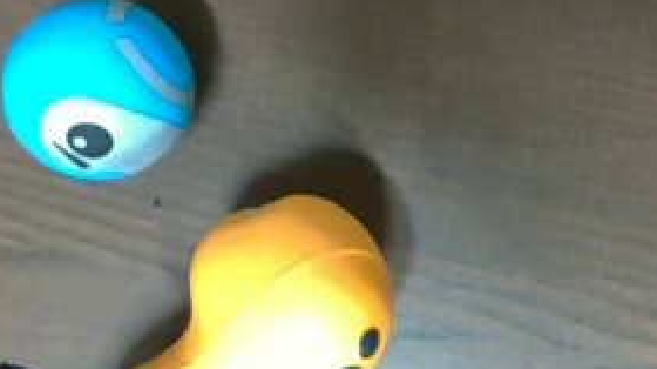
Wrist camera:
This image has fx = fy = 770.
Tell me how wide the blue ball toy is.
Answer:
Close to 2 inches.
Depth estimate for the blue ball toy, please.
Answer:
About 9 inches.
